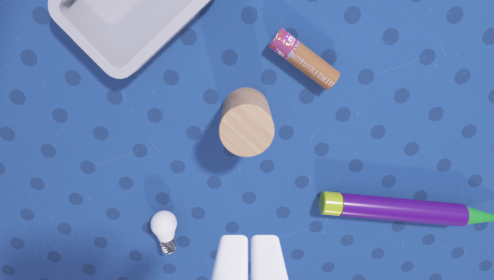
**To aim at the battery, where should the TCP go, across and up or down in meters? No need to be exact.**
0.04 m right, 0.04 m up

**What forward distance along the gripper's axis separates the fingertips from the marker in meters? No need to be exact.**
about 0.14 m

**if the hand moves 0.04 m straight ahead, does it still fall short of the cylinder
True or false?**
true

**How much should the claw move across and up or down to aim at the point at (x=486, y=66) in meters? No need to be exact.**
0.16 m right, 0.03 m up

**Sideways move to line up with the marker, please. I need it in meters. No need to be exact.**
0.11 m right

**Break down the path from the hand to the point at (x=350, y=9) into its three gripper-frame parts. I need it in meters. No need to be exact.**
0.07 m right, 0.07 m up, 0.16 m forward

